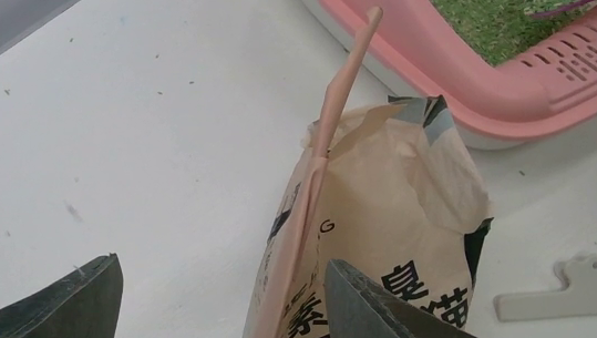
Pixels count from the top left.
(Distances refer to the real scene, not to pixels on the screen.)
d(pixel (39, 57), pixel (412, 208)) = 539 millimeters
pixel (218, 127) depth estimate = 509 millimeters
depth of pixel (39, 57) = 579 millimeters
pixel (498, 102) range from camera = 386 millimeters
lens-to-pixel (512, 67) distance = 410 millimeters
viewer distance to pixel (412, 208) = 227 millimeters
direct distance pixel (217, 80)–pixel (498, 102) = 288 millimeters
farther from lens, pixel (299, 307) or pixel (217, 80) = Pixel (217, 80)
